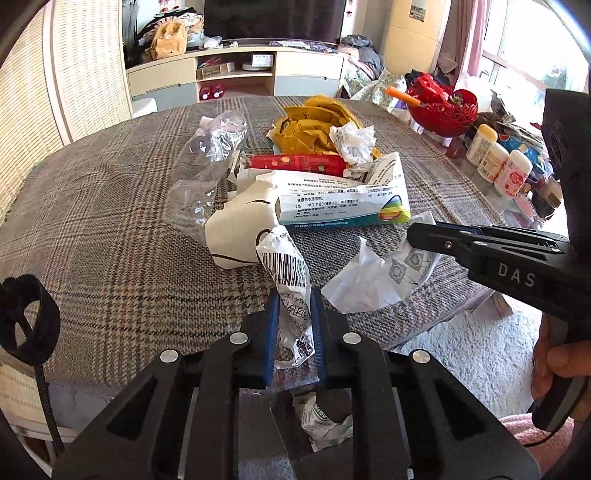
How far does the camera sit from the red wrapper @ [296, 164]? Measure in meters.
0.201 meters
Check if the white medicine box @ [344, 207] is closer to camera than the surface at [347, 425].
Yep
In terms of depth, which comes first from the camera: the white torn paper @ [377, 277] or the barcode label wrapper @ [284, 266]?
The barcode label wrapper
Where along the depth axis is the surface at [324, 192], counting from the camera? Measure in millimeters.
161 millimeters
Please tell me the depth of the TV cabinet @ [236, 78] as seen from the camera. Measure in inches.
50.3 inches
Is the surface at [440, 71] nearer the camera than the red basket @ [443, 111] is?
Nope
